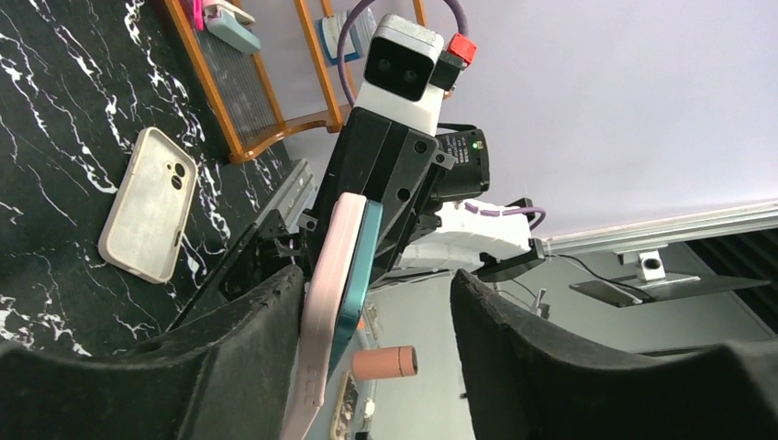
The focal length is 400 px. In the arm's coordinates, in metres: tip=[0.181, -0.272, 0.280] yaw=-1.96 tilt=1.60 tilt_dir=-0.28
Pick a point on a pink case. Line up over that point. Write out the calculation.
Pink case: at (321, 312)
Where the gripper would land: (370, 271)
Offset right in the image ≈ -0.008 m
Offset up in the image ≈ -0.020 m
Image right, in the arm's axes = (cos(yaw), sin(yaw)) = (cos(-1.96), sin(-1.96)) = (-0.379, -0.925)
Image up, in the arm's axes = (-sin(yaw), cos(yaw)) = (0.925, -0.379)
Move = offset right × image right + offset up × image up = -0.008 × (-0.379, -0.925) + (-0.020) × (0.925, -0.379) = (-0.015, 0.015) m
Goal = tip + move = (0.181, -0.272) + (-0.015, 0.015) = (0.166, -0.257) m
Distance to move = √((-0.015)² + 0.015²) = 0.021 m
Already lined up (within 0.02 m)? 0.021 ≥ 0.02, so no
